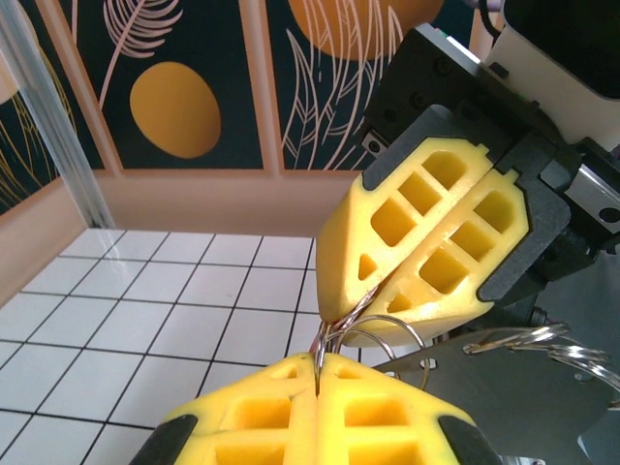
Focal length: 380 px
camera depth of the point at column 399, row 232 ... 11 centimeters
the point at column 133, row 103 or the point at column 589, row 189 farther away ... The point at column 133, row 103
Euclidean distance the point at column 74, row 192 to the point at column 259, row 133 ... 44 centimeters
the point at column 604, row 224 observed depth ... 13 centimeters
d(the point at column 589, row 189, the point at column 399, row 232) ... 7 centimeters
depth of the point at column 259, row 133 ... 71 centimeters
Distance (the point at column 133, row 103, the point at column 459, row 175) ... 75 centimeters
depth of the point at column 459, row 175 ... 11 centimeters
